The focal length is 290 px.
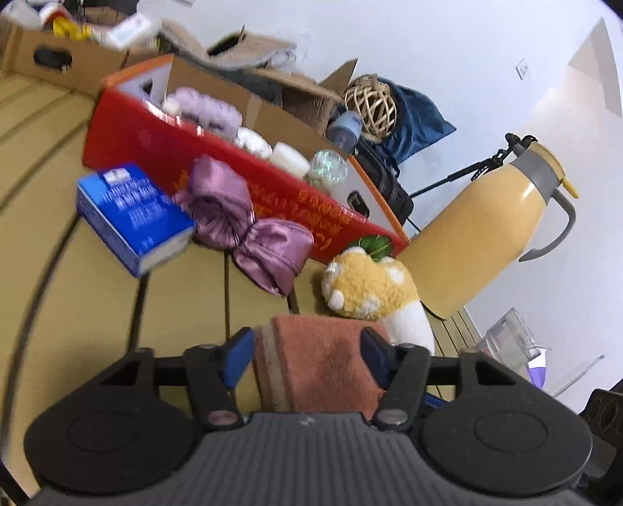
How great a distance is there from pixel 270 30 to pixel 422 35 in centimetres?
53.3

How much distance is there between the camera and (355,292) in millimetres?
231

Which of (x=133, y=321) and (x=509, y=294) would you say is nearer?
(x=133, y=321)

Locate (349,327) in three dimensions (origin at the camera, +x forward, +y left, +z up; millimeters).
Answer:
(189, -27, -44)

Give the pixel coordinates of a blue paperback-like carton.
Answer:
(132, 217)

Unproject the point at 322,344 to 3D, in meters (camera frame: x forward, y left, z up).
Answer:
(0.168, -0.008, -0.049)

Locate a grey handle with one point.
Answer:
(570, 217)

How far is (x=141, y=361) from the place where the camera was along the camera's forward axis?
0.081 metres

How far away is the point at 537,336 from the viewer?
1456 millimetres

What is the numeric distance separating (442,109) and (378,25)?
1.446 feet

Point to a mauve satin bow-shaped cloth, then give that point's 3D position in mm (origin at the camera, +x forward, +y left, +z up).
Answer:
[248, 229], at (215, 46, 24)

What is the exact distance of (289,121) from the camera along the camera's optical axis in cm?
40.0

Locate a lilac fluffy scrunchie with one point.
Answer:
[206, 107]

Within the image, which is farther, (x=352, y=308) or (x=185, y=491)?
(x=352, y=308)

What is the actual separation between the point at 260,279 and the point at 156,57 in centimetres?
39.5

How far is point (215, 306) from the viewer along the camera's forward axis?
18.0 centimetres

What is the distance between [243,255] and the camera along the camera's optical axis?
0.716 feet

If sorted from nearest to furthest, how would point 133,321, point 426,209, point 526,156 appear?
point 133,321, point 526,156, point 426,209

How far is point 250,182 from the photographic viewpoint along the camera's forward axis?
0.218 m

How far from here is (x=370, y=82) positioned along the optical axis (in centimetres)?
76.6

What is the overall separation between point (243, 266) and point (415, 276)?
11.20 inches
